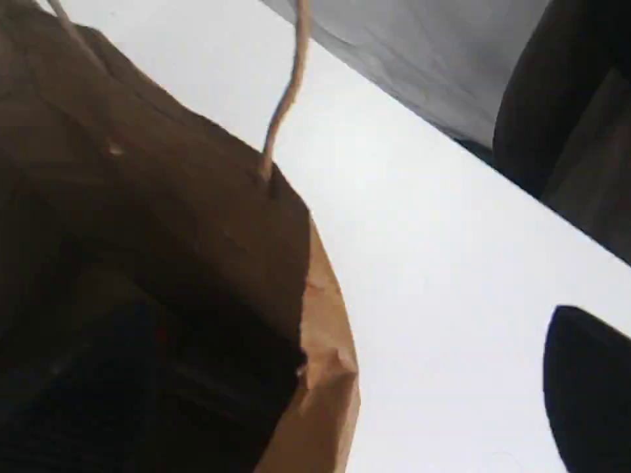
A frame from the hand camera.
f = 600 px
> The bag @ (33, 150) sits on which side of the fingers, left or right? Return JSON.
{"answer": "left"}
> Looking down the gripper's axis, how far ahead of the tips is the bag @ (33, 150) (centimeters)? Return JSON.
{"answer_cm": 18.0}
